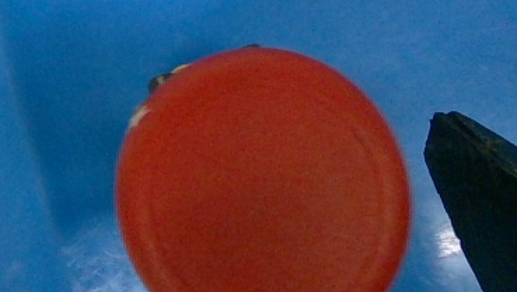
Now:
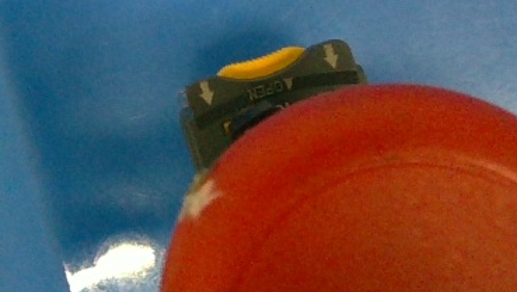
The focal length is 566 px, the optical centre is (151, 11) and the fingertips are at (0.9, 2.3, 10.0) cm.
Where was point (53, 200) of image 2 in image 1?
[53, 195]
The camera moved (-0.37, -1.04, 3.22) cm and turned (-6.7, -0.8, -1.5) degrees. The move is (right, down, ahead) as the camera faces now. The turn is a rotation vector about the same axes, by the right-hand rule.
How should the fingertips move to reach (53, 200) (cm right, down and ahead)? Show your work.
Match in image 1: (53, 195)
Lens distortion: small
Without the rotation = (53, 195) rotated by (6.7, 0.8, 1.5) degrees = (60, 121)
Parallax in y = 121 - 200 = -79 px
Pixels from centre = 121 - 11 = 110 px
Depth = (focal length * move down - pixels from centre * move ahead) / parallax = (566 * (-1.04) - 110 * 3.22) / (-79) = (-588.64 - 354.2) / (-79) = -942.84 / (-79) = 11.9 cm
Right of the camera = (x - centre x) * depth / focal length = (53 - 151) * 11.9 / 566 = -2.1 cm
Down from the camera = (y - centre y) * depth / focal length = (200 - 11) * 11.9 / 566 = 4.0 cm
Offset = (right, down, depth) - fingertips = (-2.1, 4.0, 11.9) - (0.9, 2.3, 10.0) = (-3.0, 1.7, 1.9) cm
Between the fingers? no
